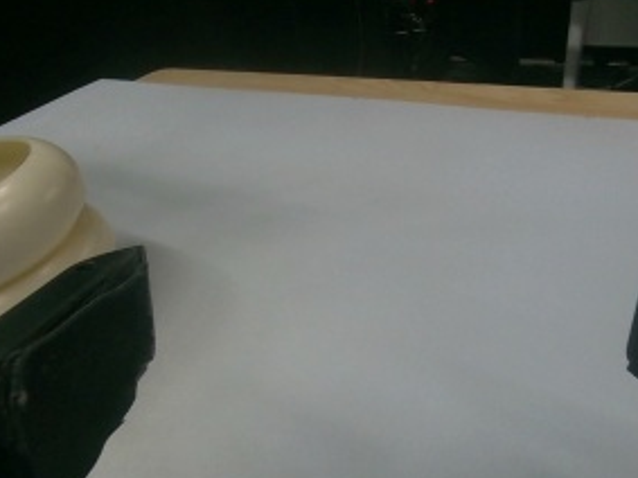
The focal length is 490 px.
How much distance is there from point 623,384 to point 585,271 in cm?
6.5

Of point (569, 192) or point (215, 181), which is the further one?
point (215, 181)

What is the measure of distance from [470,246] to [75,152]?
38.8 centimetres

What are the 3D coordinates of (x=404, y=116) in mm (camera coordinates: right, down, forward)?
(72, -103, 410)

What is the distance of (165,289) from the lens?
28.0 cm

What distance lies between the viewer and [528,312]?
0.22 meters

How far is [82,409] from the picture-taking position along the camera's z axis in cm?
6.9

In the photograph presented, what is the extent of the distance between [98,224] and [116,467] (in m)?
0.11

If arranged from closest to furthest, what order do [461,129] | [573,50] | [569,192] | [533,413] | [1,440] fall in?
[1,440] < [533,413] < [569,192] < [461,129] < [573,50]

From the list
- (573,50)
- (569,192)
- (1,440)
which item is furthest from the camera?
(573,50)

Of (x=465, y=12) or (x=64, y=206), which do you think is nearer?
(x=64, y=206)

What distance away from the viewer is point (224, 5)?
150.9cm

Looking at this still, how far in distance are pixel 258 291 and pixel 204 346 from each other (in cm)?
4.1

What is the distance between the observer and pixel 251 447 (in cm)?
19.2

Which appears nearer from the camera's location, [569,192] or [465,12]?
[569,192]

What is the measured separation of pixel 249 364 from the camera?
0.742ft

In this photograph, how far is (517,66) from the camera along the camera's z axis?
1645 mm

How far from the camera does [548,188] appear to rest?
0.29m

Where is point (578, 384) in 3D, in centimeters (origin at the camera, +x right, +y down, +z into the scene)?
(10.1, 5.7, 18.6)

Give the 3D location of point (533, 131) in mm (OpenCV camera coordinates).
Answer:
(156, -78, 349)

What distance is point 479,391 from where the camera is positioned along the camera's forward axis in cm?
19.2

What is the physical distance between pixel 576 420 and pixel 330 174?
0.23 m

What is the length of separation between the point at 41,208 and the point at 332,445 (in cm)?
14.5
